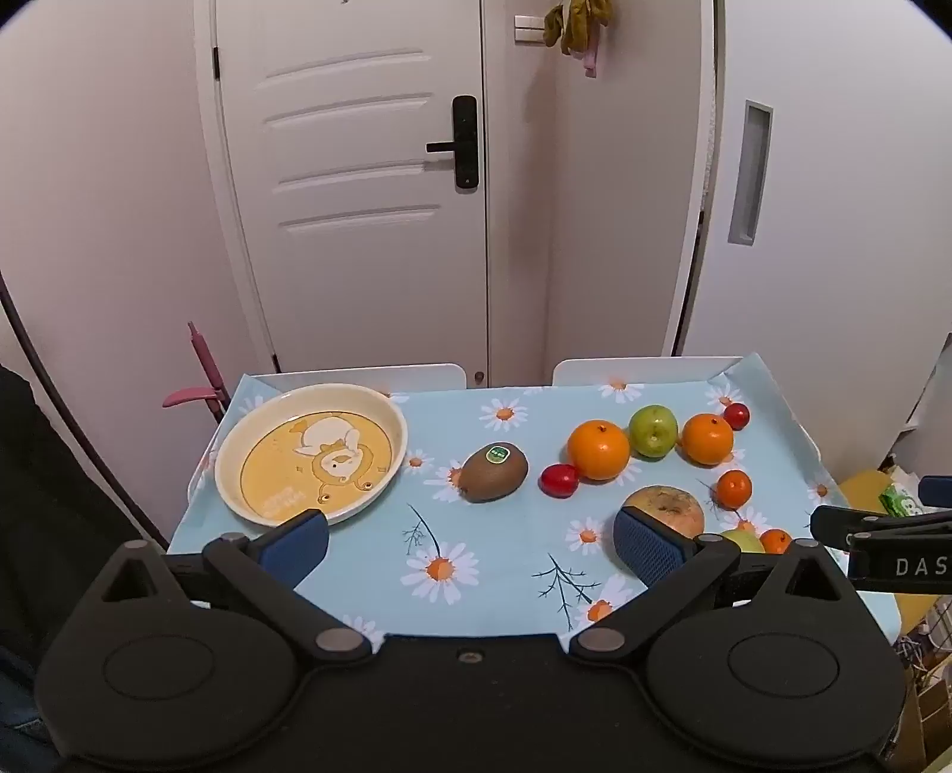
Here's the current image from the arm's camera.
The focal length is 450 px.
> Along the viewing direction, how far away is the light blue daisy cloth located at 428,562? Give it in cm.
35.5 centimeters from the camera.
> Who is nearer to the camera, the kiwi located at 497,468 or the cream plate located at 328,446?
The kiwi.
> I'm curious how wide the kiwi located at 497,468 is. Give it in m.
My estimate is 0.065 meters.
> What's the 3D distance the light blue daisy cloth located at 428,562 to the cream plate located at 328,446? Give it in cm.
Best guess: 17.7 centimeters.
